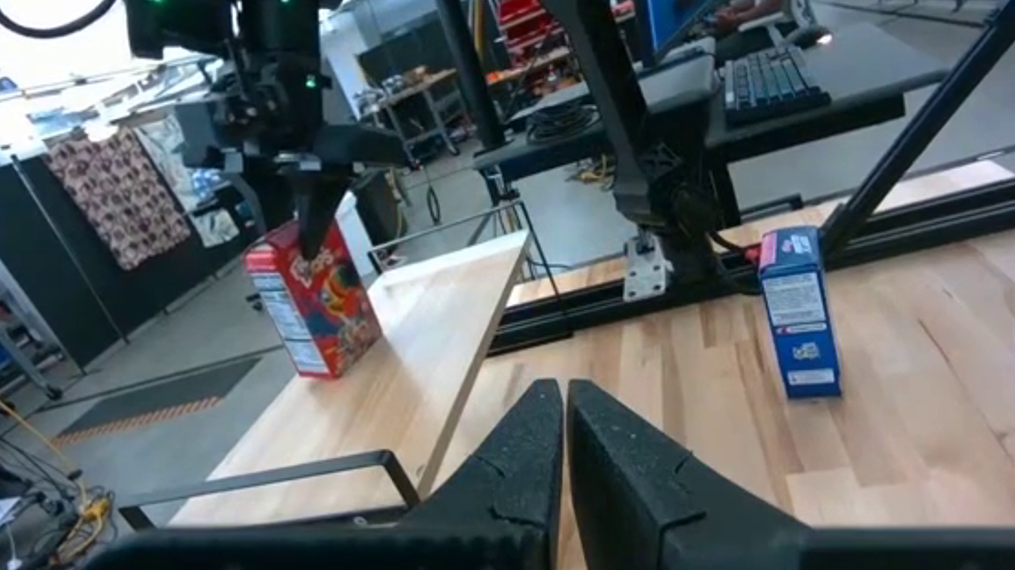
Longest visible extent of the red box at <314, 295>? 12.9 cm
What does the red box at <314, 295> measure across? 8.4 cm
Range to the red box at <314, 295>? 48.8 cm
